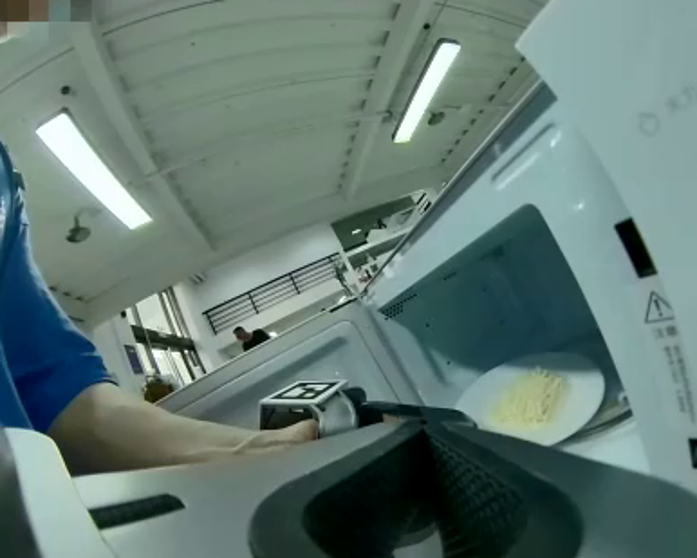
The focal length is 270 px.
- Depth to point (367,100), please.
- Approx. 2319 mm.
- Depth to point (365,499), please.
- Approx. 70 mm.
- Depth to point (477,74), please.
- Approx. 2331 mm.
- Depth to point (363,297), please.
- Approx. 354 mm.
